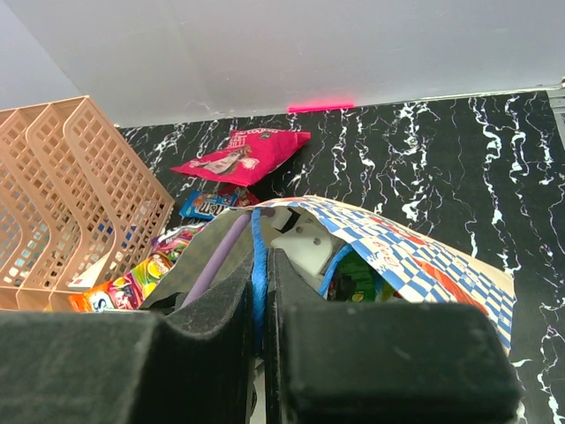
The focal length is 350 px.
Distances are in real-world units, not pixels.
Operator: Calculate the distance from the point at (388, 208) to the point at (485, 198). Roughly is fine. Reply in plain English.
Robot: approx 149 millimetres
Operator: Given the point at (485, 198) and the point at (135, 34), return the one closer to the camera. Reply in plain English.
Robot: That would be the point at (485, 198).
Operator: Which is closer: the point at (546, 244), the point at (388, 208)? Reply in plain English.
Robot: The point at (546, 244) is closer to the camera.
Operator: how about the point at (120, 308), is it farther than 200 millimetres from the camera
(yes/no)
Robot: yes
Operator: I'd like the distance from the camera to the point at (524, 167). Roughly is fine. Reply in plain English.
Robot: Somewhere near 561 millimetres.
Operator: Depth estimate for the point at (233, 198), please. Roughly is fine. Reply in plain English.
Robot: Close to 678 millimetres.
